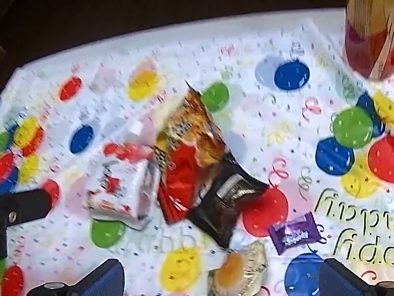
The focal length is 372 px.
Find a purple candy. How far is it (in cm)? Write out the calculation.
Position in the image: (295, 231)
Edge pixels: (273, 243), (317, 226)
Apparent size = √((317 - 273)² + (243 - 226)²) = 47 px
Physical size ≈ 4.2 cm
Depth = focal length × physical size / apparent size = 372 × 4.2 / 47 = 33.2 cm
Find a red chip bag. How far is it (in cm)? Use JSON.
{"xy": [188, 157], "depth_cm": 33.4}
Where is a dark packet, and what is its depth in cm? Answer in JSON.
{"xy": [225, 200], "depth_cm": 32.4}
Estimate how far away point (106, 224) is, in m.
0.379
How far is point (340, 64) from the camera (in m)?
0.390
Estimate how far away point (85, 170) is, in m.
0.422
